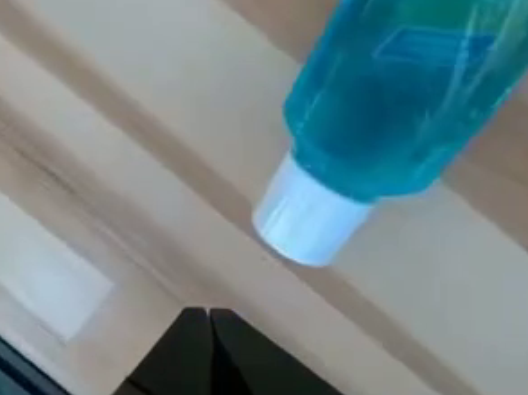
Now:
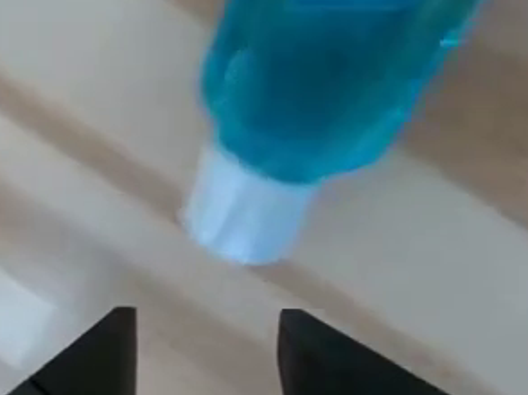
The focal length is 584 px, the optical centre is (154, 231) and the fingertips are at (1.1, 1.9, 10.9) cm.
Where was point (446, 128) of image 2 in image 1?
[486, 171]
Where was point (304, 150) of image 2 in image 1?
[367, 175]
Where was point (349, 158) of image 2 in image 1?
[404, 186]
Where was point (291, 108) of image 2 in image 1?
[362, 138]
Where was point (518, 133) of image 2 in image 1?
out of view
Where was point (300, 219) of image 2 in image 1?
[352, 232]
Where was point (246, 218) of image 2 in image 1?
[310, 225]
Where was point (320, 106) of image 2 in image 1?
[386, 139]
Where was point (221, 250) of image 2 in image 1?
[283, 250]
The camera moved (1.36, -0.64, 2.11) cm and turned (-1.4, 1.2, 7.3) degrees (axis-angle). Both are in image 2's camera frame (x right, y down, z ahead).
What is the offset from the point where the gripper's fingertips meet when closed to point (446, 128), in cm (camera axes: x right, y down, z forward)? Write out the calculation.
In image 1: (486, 171)
Lens distortion: small
Corrected for the turn = (486, 171) rotated by (1.4, -1.2, -7.3) degrees = (460, 117)
Parallax in x = 460 - 446 = 14 px
Pixels from centre = 460 - 154 = 306 px
Depth = (focal length * move right - pixels from centre * move ahead) / parallax = (584 * 1.36 - 306 * 2.11) / 14 = (794.24 - 645.66) / 14 = 148.58 / 14 = 10.6 cm
Right of the camera = (x - centre x) * depth / focal length = (446 - 154) * 10.6 / 584 = 5.3 cm
Down from the camera = (y - centre y) * depth / focal length = (128 - 231) * 10.6 / 584 = -1.9 cm
From the fingertips = (right, down, depth) - fingertips = (5.3, -1.9, 10.6) - (1.1, 1.9, 10.9) = (4.2, -3.8, -0.3) cm
Between the fingers? no
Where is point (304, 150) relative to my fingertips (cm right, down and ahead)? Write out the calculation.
In image 1: (367, 175)
Lens distortion: small
Corrected for the turn = (367, 175) rotated by (1.4, -1.2, -7.3) degrees = (344, 135)
Parallax in x = 344 - 304 = 40 px
Pixels from centre = 344 - 154 = 190 px
Depth = (focal length * move right - pixels from centre * move ahead) / parallax = (584 * 1.36 - 190 * 2.11) / 40 = (794.24 - 400.9) / 40 = 393.34 / 40 = 9.8 cm
Right of the camera = (x - centre x) * depth / focal length = (304 - 154) * 9.8 / 584 = 2.5 cm
Down from the camera = (y - centre y) * depth / focal length = (150 - 231) * 9.8 / 584 = -1.4 cm
From the fingertips = (right, down, depth) - fingertips = (2.5, -1.4, 9.8) - (1.1, 1.9, 10.9) = (1.4, -3.3, -1.1) cm
Between the fingers? no
